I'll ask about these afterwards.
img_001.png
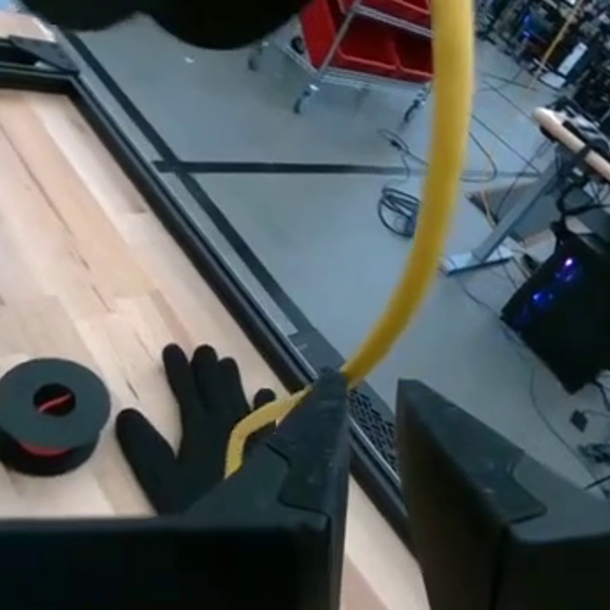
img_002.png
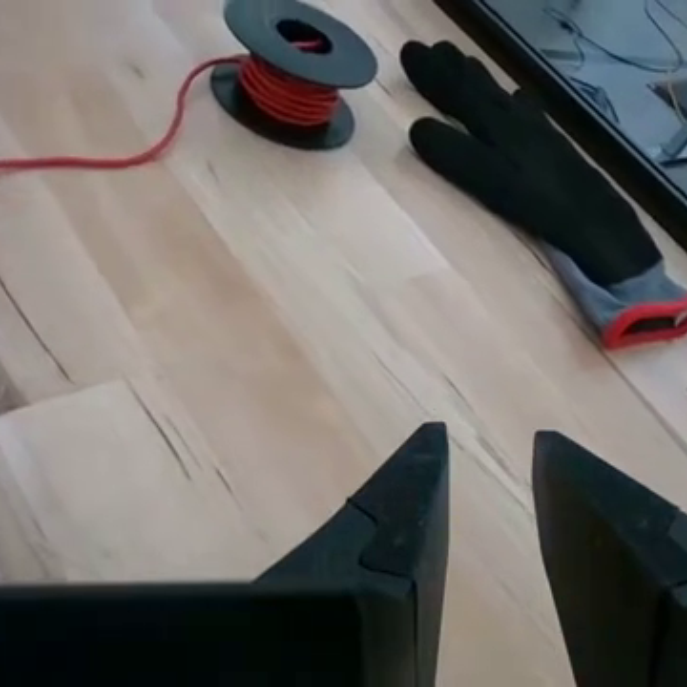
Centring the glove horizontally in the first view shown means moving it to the right.
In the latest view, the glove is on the right.
